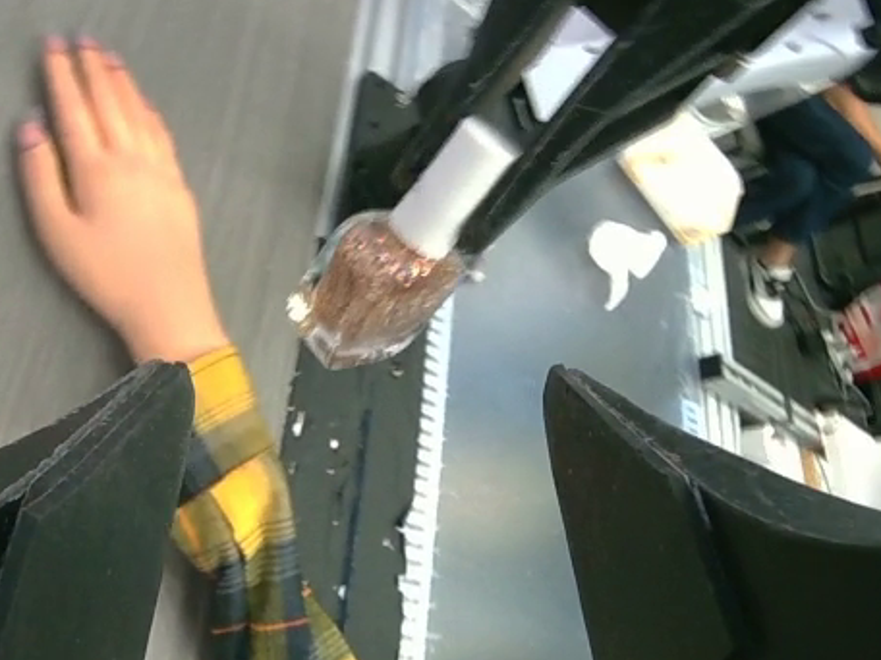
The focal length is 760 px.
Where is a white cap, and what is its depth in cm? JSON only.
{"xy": [429, 217], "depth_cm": 16.8}
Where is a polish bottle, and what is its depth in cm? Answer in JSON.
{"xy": [377, 280], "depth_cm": 17.0}
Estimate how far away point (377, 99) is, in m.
0.583
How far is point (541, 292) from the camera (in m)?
0.667
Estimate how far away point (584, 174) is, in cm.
78.1
